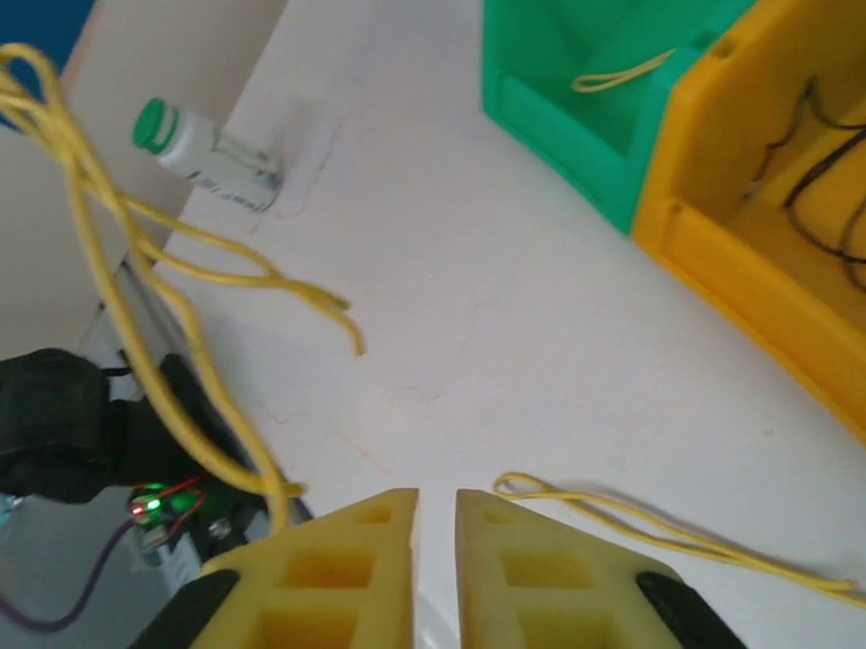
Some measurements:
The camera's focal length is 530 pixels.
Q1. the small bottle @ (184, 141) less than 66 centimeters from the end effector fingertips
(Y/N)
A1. Y

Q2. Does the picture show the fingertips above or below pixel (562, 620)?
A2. above

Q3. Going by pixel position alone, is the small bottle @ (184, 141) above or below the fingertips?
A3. above

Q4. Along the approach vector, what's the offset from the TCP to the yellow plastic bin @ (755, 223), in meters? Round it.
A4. 0.14 meters

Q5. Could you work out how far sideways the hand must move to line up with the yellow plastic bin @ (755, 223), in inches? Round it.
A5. right: 5 inches

